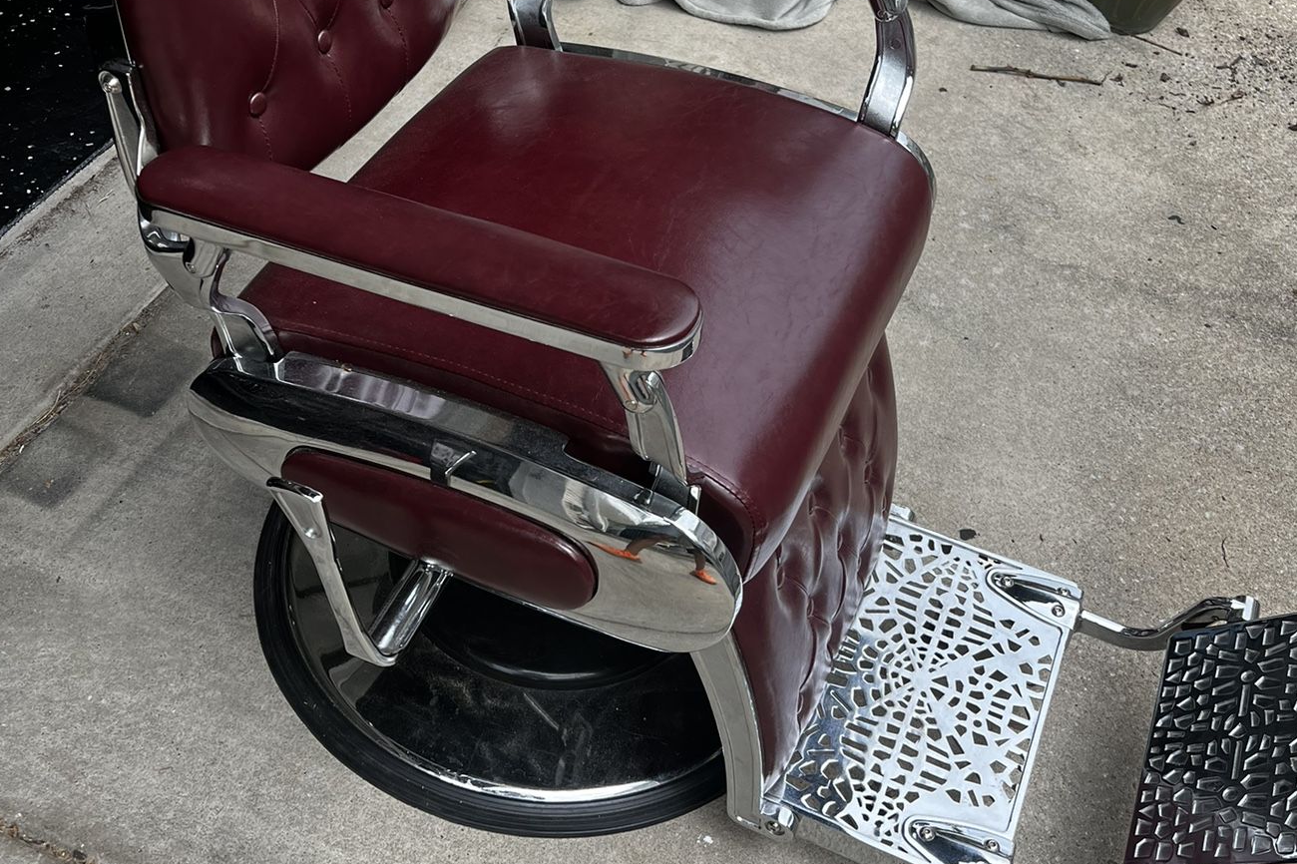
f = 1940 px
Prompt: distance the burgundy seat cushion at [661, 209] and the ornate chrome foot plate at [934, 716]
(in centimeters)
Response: around 62.6 centimeters

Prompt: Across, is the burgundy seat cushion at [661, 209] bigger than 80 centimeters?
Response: no

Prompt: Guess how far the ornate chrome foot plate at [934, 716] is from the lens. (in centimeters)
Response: around 206.6 centimeters

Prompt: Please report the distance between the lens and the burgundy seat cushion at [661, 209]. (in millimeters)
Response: around 1923 millimeters

